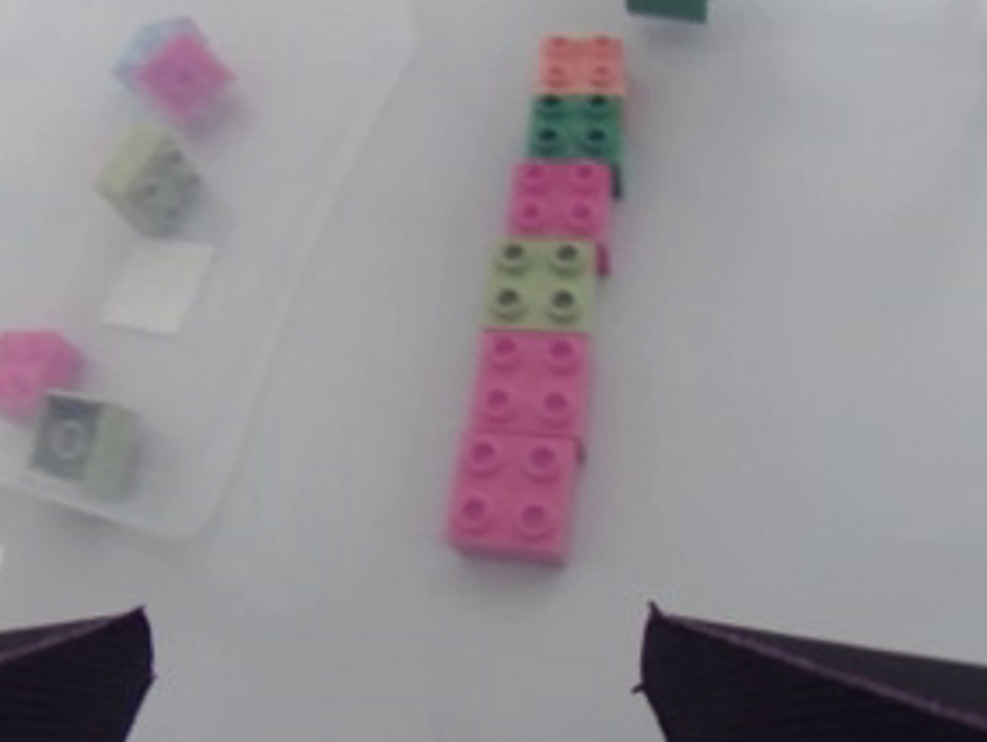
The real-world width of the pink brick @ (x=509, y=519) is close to 3.2 cm.
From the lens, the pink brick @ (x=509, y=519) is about 20.7 cm away.
